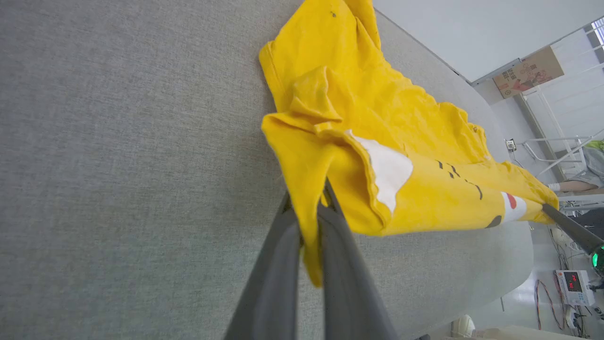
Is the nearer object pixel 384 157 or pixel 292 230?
pixel 292 230

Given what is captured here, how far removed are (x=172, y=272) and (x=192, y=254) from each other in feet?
0.046

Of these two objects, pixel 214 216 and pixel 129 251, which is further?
pixel 214 216

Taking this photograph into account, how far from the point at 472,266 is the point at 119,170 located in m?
0.425

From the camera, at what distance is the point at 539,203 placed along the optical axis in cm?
32.7

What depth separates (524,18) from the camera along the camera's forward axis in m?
1.080

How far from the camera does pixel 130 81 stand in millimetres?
141

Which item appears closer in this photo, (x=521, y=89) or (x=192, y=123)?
(x=192, y=123)

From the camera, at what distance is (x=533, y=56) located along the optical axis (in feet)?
6.629

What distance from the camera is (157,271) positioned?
128mm

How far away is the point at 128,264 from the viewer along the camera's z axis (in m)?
0.122

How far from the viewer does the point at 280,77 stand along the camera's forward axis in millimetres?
194

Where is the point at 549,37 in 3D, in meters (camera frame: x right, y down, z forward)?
(1.363, -0.684, 1.175)

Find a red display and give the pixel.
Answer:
(573, 283)

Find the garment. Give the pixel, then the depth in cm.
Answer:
(377,117), 22.2 cm

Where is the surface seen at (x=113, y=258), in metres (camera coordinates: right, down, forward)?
(-0.101, 0.051, 0.119)

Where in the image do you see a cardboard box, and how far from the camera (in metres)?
[529, 73], 2.130 metres

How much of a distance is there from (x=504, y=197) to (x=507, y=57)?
164.8 cm

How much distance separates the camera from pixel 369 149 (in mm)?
126

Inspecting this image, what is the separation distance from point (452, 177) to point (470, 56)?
61.79 inches
